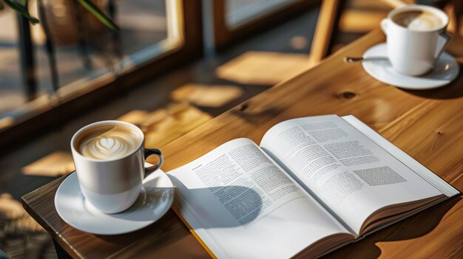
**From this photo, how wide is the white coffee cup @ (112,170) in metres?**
0.097

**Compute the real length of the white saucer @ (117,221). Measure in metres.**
0.138

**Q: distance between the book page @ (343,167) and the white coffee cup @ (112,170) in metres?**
0.295

